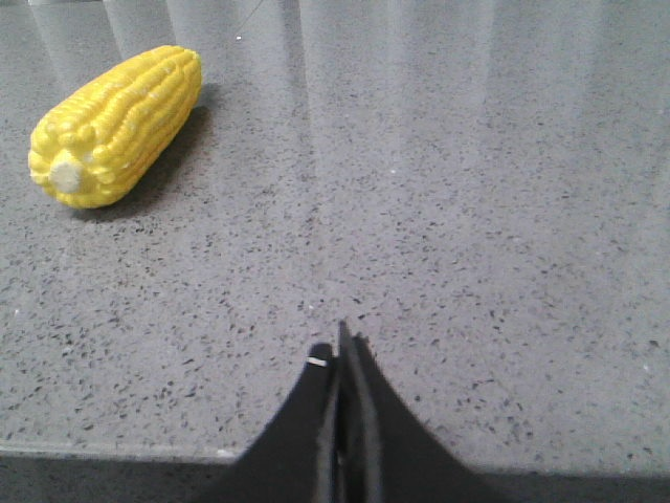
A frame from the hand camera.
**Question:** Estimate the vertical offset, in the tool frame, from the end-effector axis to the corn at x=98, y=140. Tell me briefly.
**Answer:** Around 31 millimetres up, I think.

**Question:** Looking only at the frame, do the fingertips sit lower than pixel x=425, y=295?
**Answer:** Yes.

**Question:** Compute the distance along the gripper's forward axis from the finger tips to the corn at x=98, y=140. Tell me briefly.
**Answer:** Approximately 133 millimetres.

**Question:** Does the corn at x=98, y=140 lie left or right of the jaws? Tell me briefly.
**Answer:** Should be left.

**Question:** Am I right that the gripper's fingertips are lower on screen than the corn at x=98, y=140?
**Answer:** Yes.

